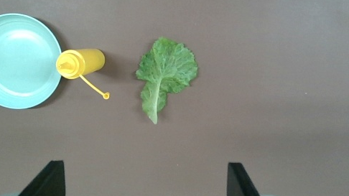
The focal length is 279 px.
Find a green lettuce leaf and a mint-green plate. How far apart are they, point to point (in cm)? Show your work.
Green lettuce leaf: pixel (165, 70), depth ~ 57.1 cm
Mint-green plate: pixel (14, 61), depth ~ 58.9 cm
Difference in the image plane ~ 32.2 cm
Depth difference = 58.9 - 57.1 = 1.8 cm
Total distance = sqrt(difference in the image plane**2 + depth difference**2) = sqrt(32.2**2 + 1.8**2) = 32.3 cm
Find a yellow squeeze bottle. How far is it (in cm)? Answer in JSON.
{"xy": [83, 63], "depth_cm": 45.4}
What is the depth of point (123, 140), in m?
0.607
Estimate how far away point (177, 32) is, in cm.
58.2
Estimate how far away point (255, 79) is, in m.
0.587
